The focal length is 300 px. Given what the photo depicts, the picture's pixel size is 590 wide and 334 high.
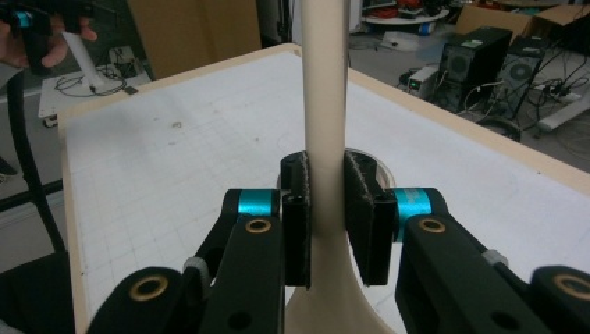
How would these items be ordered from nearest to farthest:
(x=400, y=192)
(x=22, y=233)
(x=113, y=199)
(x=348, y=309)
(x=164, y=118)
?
1. (x=400, y=192)
2. (x=348, y=309)
3. (x=113, y=199)
4. (x=164, y=118)
5. (x=22, y=233)

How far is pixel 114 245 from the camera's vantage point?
0.333 m

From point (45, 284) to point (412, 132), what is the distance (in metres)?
0.553

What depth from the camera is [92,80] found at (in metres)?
2.000

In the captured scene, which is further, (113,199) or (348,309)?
(113,199)

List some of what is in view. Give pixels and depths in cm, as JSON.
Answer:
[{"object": "handle", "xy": [324, 89], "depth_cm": 9.3}]

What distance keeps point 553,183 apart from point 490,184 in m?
0.073

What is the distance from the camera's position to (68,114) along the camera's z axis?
0.589 meters

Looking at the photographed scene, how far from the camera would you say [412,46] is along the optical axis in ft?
8.215

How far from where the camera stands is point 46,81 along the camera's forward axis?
217.0 centimetres

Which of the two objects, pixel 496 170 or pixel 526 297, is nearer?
pixel 526 297

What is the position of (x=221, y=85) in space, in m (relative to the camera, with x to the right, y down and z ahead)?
(-0.154, -0.170, 0.636)

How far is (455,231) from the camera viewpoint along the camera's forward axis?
0.065 m

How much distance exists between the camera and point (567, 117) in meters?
1.467

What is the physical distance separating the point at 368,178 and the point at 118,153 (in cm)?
48.4

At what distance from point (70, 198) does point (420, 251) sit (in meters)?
0.473

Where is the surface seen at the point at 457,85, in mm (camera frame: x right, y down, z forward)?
(873, -435, 1621)

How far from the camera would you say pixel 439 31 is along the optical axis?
280.8 cm
